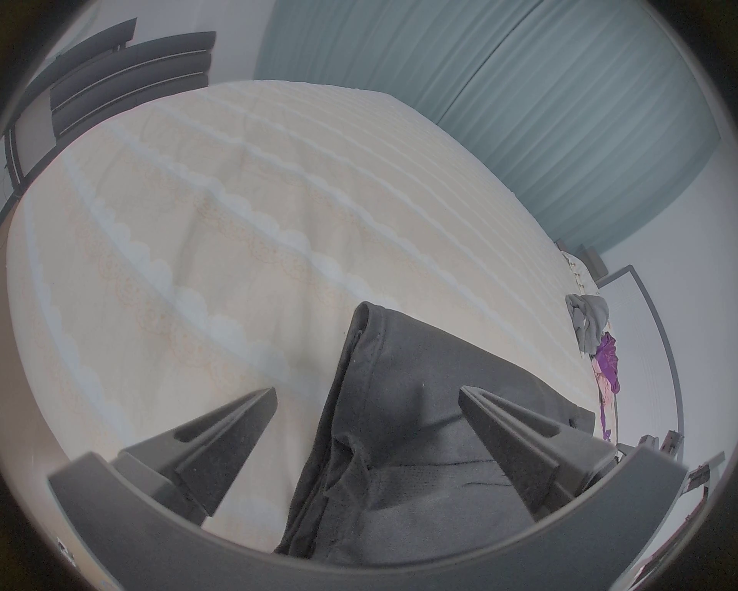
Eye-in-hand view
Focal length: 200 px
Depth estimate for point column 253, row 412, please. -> Its depth is about 0.070 metres.
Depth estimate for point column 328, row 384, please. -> Its depth is about 0.112 metres.
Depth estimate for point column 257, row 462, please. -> Its depth is about 0.076 metres.
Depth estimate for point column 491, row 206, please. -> Its depth is about 0.449 metres.
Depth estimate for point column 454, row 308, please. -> Its depth is about 0.194 metres.
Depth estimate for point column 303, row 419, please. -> Its depth is about 0.096 metres.
